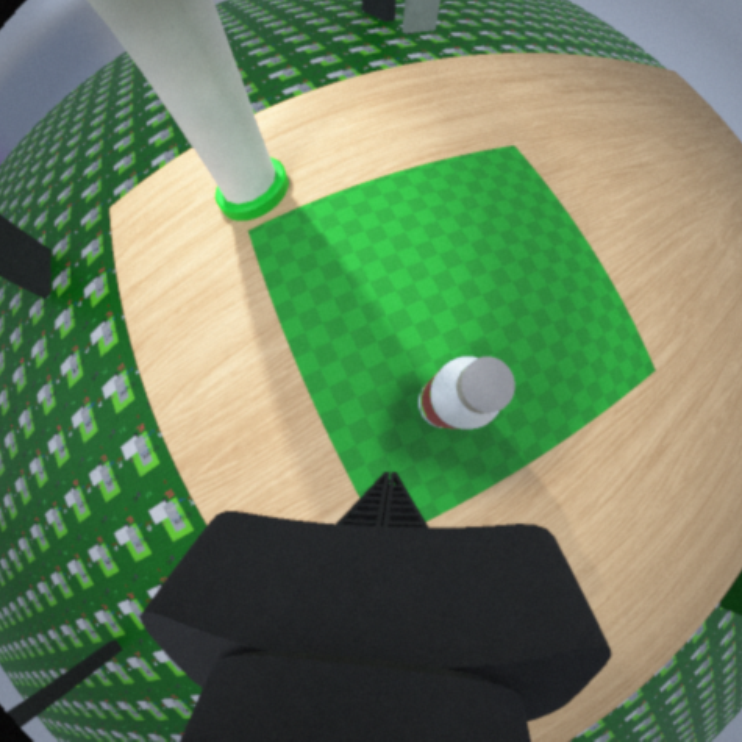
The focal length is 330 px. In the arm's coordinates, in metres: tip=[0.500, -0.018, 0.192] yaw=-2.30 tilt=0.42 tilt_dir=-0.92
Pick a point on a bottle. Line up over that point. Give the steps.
Bottle: at (474, 388)
Spot straight below the gripper: (387, 454)
Offset right in the picture ~ 0.042 m
Offset up in the picture ~ 0.046 m
Picture right, in the arm's axes = (cos(yaw), sin(yaw)) = (cos(-2.30), sin(-2.30)) = (-0.666, -0.746)
Picture up, in the arm's axes = (-sin(yaw), cos(yaw)) = (0.746, -0.666)
Move = offset right * picture right + offset up * picture up = 0.042 * (-0.666, -0.746) + 0.046 * (0.746, -0.666) = (0.006, -0.062) m
New position = tip + move = (0.500, -0.018) + (0.006, -0.062) = (0.506, -0.080) m
Distance to move = sqrt(0.006**2 + (-0.062)**2) = 0.062 m
Already lined up (within 0.02 m)? 0.062 >= 0.02, so no
